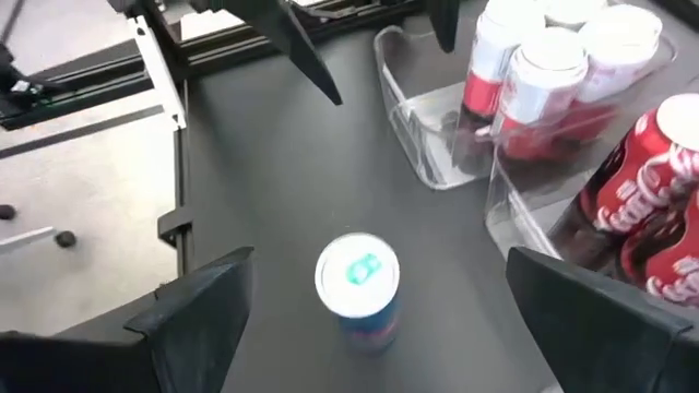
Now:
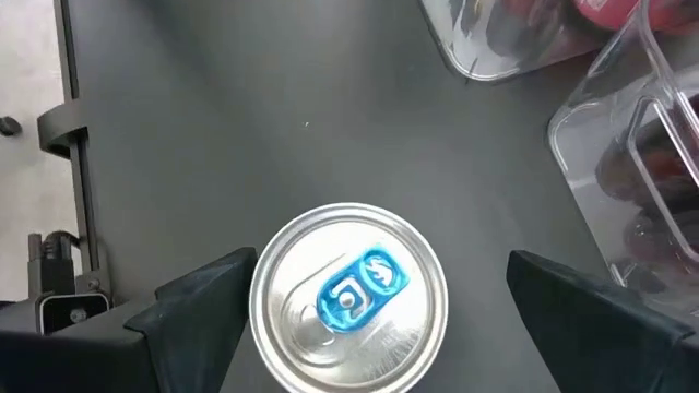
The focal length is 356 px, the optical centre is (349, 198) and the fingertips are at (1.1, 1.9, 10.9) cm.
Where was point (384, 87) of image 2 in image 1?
[382, 194]
